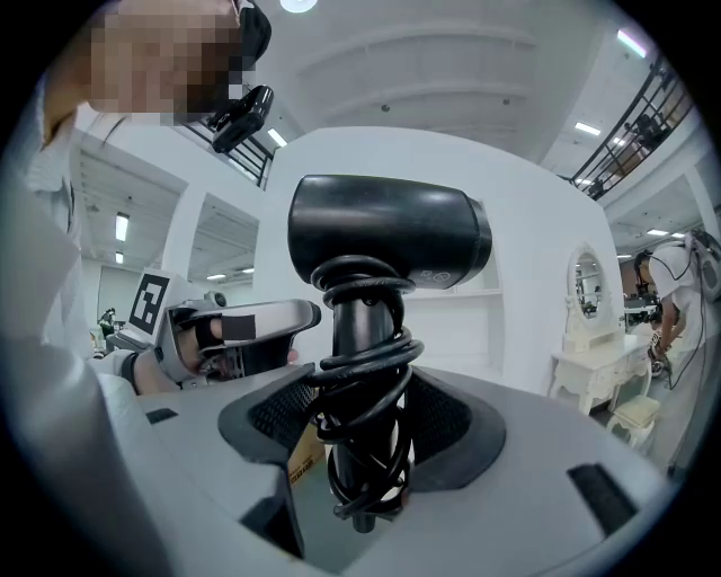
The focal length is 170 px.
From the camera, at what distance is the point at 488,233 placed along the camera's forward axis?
0.331 feet

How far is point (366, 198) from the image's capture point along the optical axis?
0.10 meters

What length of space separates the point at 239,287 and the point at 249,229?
277.2 centimetres

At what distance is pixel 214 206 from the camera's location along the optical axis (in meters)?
1.55

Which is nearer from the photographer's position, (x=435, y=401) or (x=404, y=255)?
(x=435, y=401)

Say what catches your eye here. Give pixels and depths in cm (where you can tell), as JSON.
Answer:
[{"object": "black cord", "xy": [367, 364]}, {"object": "hair dryer", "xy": [388, 231], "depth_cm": 9.9}]

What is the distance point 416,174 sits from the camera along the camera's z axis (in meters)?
1.36

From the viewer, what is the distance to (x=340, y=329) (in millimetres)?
100

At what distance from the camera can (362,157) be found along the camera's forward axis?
157.3cm

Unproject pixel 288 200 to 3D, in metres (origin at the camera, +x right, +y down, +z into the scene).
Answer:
(-0.841, -1.018, 1.810)

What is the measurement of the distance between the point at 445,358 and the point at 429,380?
4.189ft

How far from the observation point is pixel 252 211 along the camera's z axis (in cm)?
185.7

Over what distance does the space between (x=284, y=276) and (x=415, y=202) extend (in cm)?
175.9

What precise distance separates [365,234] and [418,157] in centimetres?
186.3

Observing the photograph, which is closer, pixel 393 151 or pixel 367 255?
pixel 367 255

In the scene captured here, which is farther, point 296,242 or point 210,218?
point 210,218

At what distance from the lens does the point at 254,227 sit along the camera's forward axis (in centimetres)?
212.9

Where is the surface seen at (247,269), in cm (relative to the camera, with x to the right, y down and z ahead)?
(-279.0, -39.6, 376.4)
